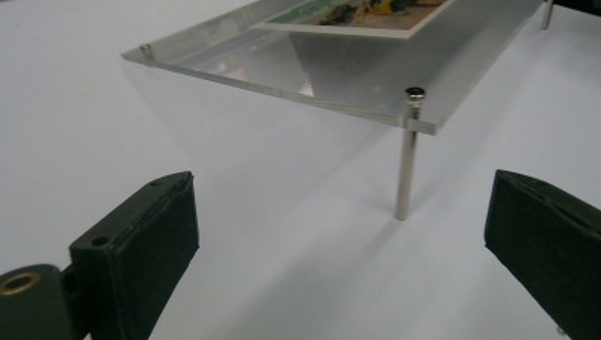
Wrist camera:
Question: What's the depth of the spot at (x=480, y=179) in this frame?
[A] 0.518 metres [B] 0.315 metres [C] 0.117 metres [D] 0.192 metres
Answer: D

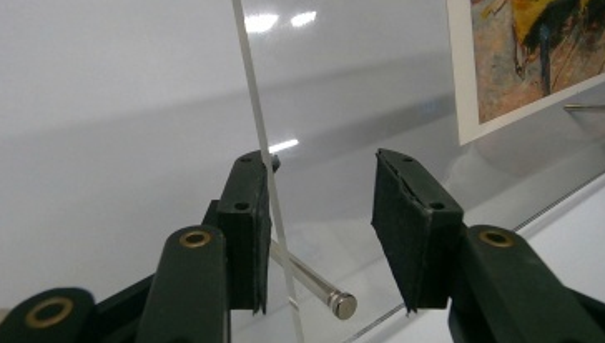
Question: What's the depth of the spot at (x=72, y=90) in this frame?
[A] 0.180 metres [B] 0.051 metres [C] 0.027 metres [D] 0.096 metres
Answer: A

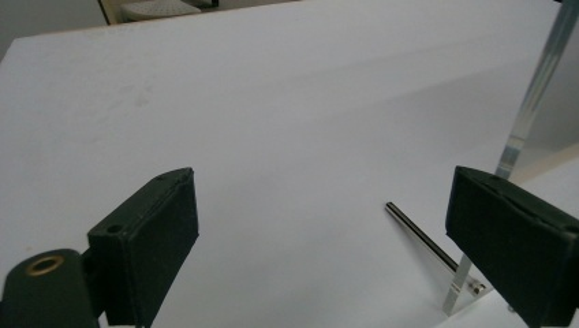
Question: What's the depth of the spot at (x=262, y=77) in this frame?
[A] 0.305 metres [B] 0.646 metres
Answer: A

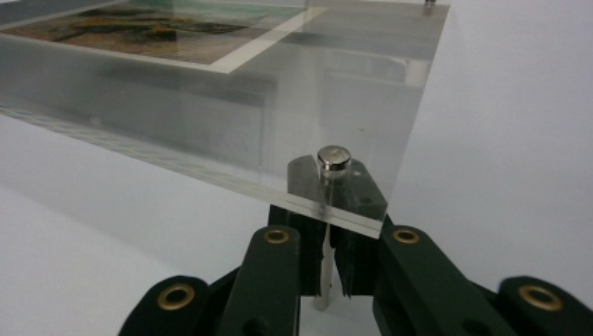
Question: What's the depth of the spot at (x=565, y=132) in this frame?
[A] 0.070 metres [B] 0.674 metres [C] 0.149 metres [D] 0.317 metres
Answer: C

